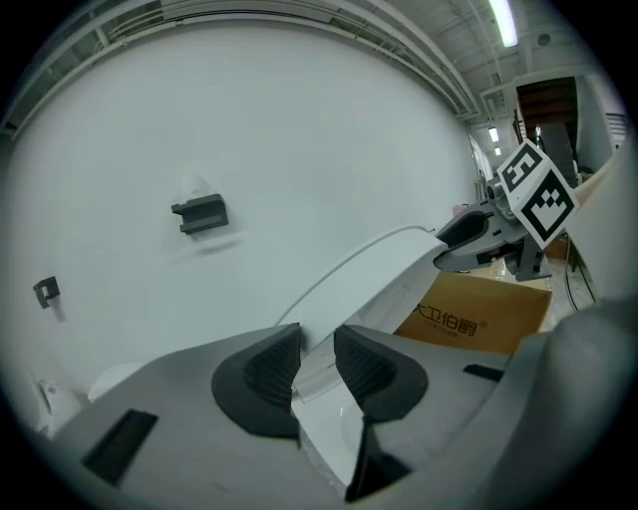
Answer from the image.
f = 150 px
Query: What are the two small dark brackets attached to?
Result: The white wall
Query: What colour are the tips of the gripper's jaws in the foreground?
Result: Black
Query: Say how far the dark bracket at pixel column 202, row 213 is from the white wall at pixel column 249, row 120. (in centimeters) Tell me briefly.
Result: Approximately 45.7 cm.
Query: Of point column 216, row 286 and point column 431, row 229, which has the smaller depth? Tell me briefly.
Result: Point column 216, row 286.
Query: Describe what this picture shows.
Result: A fisheye view shows a gripper with dark tips holding a white object that a second gripper, with black-and-white markers on it, also reaches, in front of a white wall with dark brackets and near a cardboard box.
